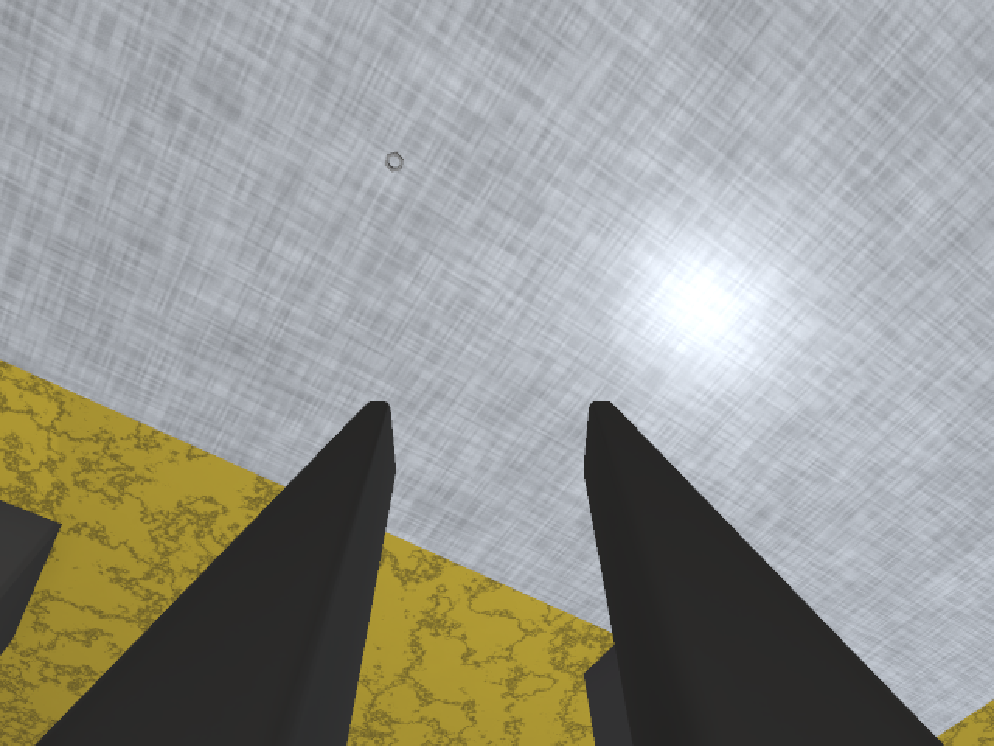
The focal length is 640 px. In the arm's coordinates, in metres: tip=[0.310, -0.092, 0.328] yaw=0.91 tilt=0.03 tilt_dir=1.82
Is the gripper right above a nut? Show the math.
Nut: at (390, 167)
Going straight down, the gripper lands at: (480, 157)
Gap right in the picture: about -0.052 m
Gap up in the picture: about -0.005 m
Picture right, in the arm's axes = (cos(yaw), sin(yaw)) = (cos(0.91), sin(0.91)) = (0.614, 0.790)
Picture up, in the arm's axes = (-sin(yaw), cos(yaw)) = (-0.790, 0.614)
Move = gap right * picture right + gap up * picture up = -0.052 * (0.614, 0.790) + (-0.005) * (-0.790, 0.614) = (-0.028, -0.044) m
Target = tip + move = (0.310, -0.092) + (-0.028, -0.044) = (0.282, -0.136) m
Length of the move = sqrt((-0.028)^2 + (-0.044)^2) = 0.052 m
Lined up (within 0.02 m)? 0.052 >= 0.02, so no
